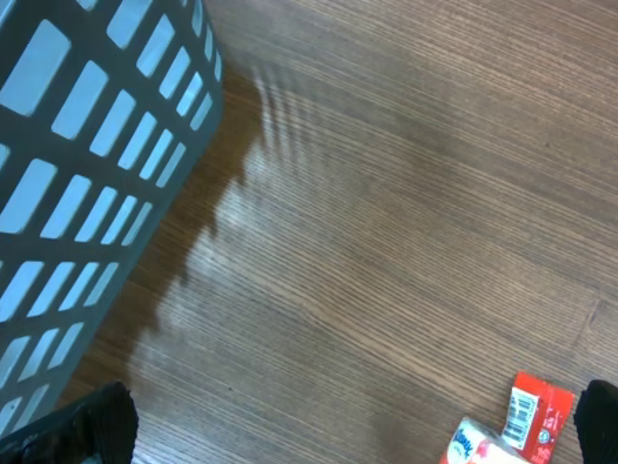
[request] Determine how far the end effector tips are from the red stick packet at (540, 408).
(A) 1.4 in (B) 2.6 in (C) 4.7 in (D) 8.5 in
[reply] D
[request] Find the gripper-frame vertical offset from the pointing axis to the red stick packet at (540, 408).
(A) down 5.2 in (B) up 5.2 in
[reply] A
